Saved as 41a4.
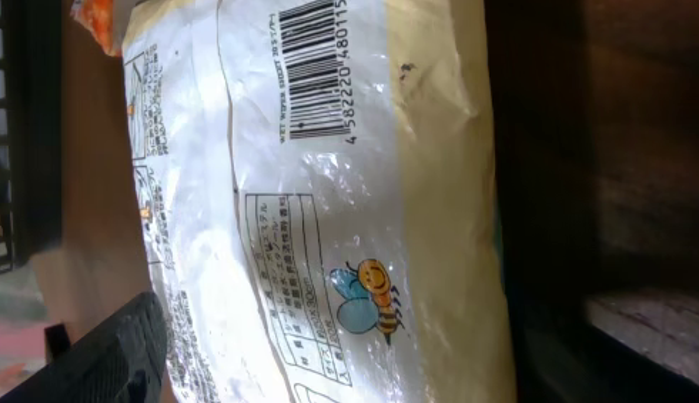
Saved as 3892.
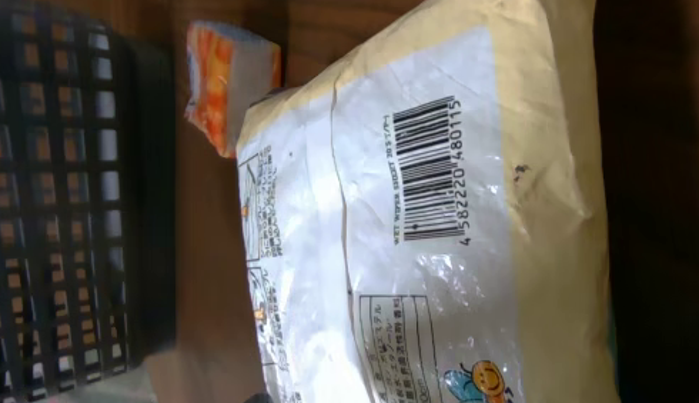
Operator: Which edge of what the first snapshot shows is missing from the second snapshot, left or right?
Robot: right
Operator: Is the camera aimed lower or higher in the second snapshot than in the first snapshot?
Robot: higher
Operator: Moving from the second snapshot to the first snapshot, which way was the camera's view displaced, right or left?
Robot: right
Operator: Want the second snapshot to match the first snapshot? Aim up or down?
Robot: down
